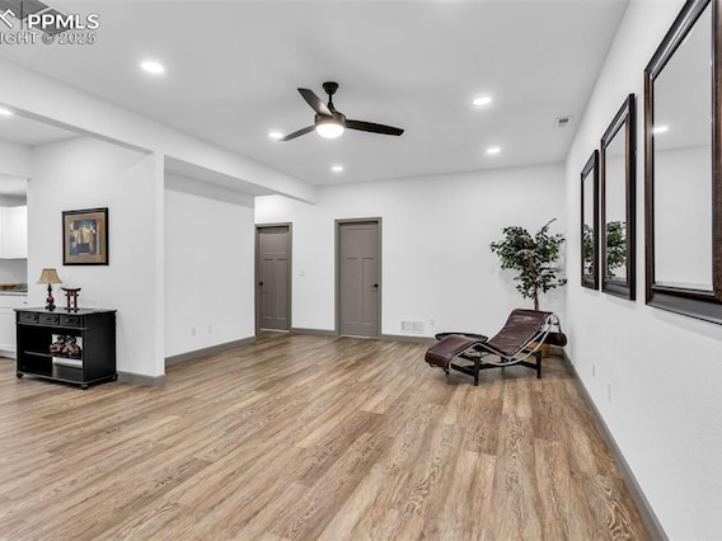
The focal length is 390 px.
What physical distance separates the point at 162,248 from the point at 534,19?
3877 millimetres

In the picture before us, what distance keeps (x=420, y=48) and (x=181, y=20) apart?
160 cm

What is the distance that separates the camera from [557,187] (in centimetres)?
586

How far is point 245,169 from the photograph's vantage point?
5385 mm

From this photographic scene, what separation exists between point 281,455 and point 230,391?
61.0 inches

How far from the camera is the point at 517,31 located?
2618mm

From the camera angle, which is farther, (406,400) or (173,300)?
(173,300)

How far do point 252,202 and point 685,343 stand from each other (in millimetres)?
6142

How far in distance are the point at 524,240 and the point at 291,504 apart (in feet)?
15.5

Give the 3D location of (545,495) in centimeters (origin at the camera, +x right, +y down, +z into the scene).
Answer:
(102, 125, 221)

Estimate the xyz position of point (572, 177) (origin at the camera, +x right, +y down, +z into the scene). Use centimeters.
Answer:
(258, -114, 488)

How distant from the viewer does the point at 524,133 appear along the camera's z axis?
4593 millimetres

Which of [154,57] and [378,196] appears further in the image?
[378,196]

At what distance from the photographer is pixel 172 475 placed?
7.69 ft

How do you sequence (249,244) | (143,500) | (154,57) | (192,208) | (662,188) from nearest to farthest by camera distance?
1. (662,188)
2. (143,500)
3. (154,57)
4. (192,208)
5. (249,244)

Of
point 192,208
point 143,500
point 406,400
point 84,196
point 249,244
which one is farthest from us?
point 249,244

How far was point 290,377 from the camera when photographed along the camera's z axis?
4.49 m

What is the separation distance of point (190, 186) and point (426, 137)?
3.27 m

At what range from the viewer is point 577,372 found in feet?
14.1

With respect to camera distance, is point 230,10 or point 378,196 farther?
point 378,196

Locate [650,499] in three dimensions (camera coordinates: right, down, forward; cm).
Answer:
(139, 111, 194)

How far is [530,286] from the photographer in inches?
220

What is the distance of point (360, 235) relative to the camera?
7121 mm
